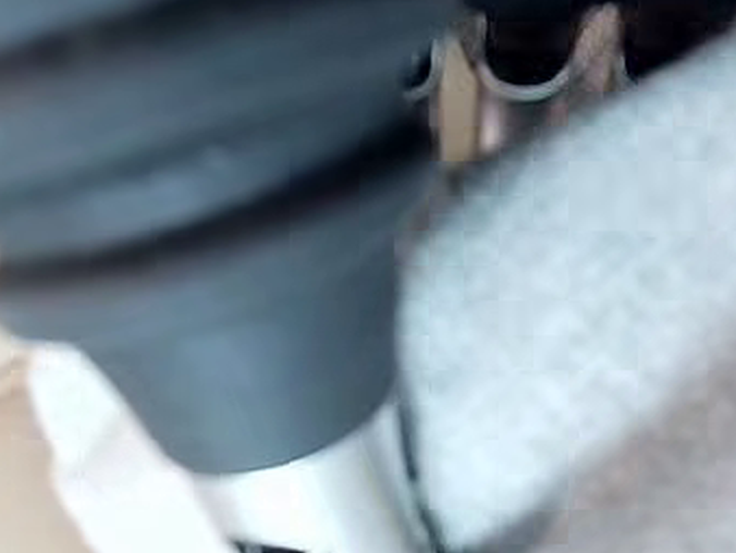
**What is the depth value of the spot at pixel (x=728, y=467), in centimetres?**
7.0 cm

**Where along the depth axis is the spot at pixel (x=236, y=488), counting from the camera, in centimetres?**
6.3 cm

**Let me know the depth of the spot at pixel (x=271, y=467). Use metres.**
0.062 m

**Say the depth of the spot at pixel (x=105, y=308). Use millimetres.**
57 mm

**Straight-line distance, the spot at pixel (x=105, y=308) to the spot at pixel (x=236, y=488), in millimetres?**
21 mm

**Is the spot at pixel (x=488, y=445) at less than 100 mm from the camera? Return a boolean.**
true

